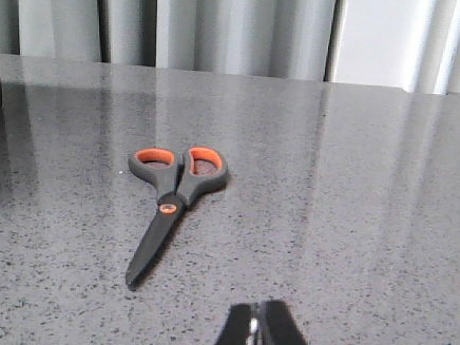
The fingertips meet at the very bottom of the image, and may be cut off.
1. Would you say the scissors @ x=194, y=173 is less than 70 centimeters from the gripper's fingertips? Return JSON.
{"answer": true}
